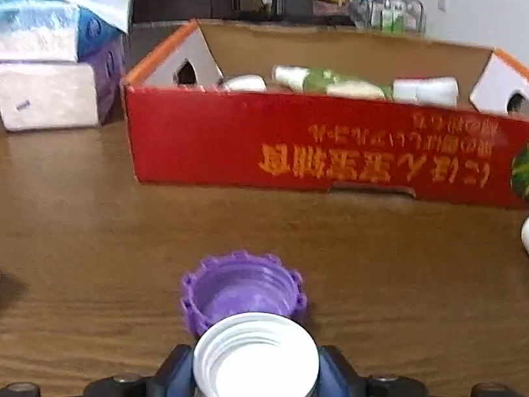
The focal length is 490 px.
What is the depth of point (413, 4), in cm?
180.7
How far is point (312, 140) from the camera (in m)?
0.30
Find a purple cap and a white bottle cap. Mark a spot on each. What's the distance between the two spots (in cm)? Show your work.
Purple cap: pixel (233, 284), depth ≈ 22.4 cm
White bottle cap: pixel (254, 366), depth ≈ 14.9 cm
Difference in the image plane ≈ 2.1 cm
Depth difference = 22.4 - 14.9 = 7.5 cm
Distance = √(difference in the image plane² + depth difference²) = √(2.1² + 7.5²) = 7.8 cm
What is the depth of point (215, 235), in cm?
28.2
